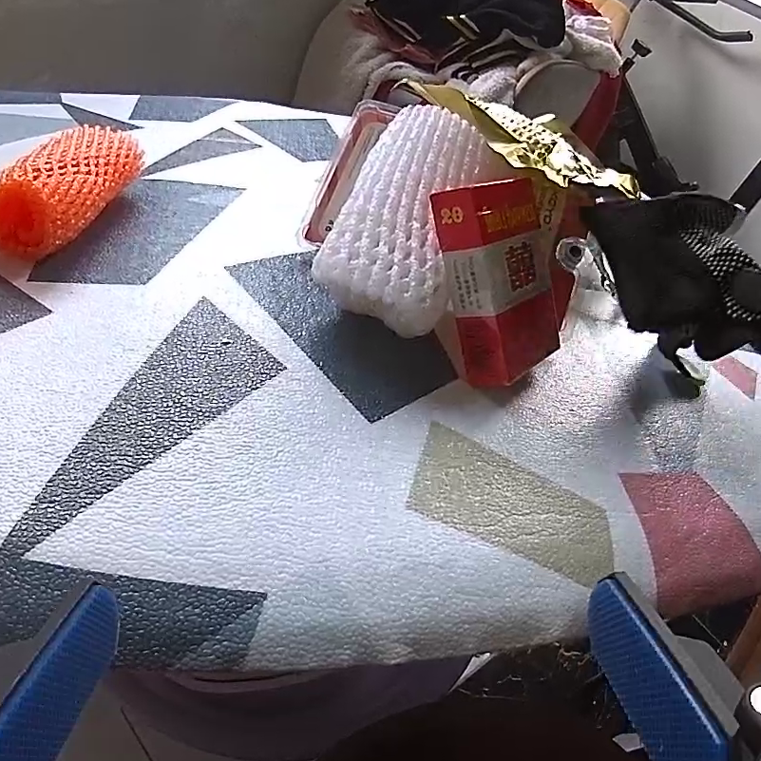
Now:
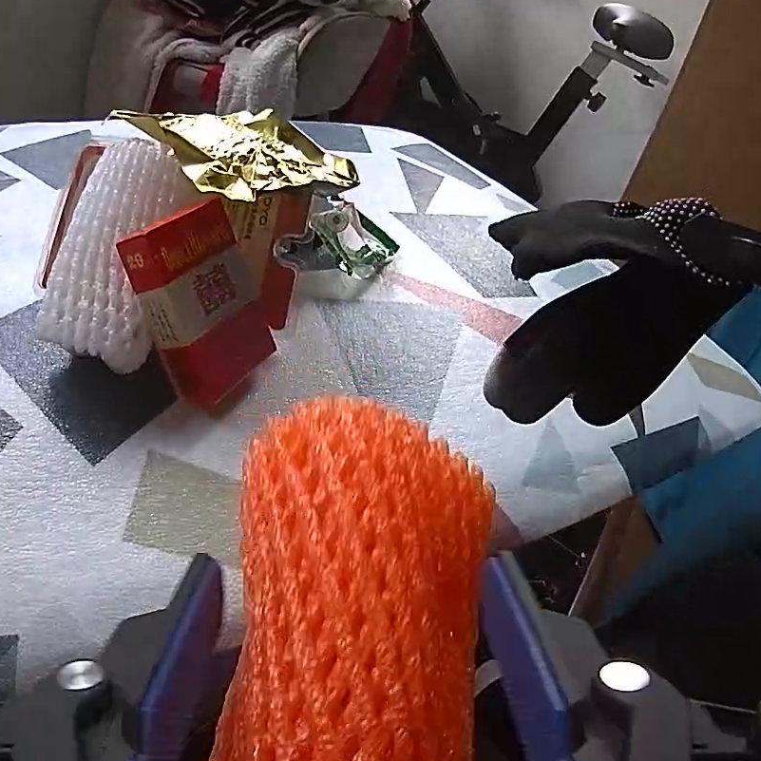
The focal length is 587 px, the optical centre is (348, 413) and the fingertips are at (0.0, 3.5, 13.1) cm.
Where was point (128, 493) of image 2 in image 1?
[411, 460]
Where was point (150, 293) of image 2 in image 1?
[462, 252]
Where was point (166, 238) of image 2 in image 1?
[486, 200]
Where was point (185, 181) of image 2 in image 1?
[493, 155]
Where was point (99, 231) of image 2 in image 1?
[401, 183]
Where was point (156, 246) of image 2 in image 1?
[478, 203]
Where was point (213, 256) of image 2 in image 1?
[522, 232]
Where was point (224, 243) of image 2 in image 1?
[531, 224]
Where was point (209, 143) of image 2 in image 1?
[513, 126]
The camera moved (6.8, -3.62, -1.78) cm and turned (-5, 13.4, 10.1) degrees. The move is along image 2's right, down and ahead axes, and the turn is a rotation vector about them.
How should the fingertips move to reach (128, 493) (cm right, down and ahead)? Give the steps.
In image 1: (411, 460)
Lens distortion: too large to triangulate
Depth by eye ≈ 23.9 cm
Right of the camera ≈ -9.5 cm
Down from the camera ≈ 3.5 cm
From the fingertips = (right, down, depth) − fingertips = (-9.5, 3.5, 23.9) − (0.0, 3.5, 13.1) = (-9.5, 0.0, 10.8) cm
Would closing now pinch that exact spot? no
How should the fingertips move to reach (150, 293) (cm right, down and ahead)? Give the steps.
In image 1: (462, 252)
Lens distortion: too large to triangulate
Depth by eye ≈ 25.2 cm
Right of the camera ≈ -9.0 cm
Down from the camera ≈ -5.5 cm
From the fingertips = (right, down, depth) − fingertips = (-9.0, -5.5, 25.2) − (0.0, 3.5, 13.1) = (-9.0, -9.0, 12.1) cm
Would closing now pinch that exact spot? no
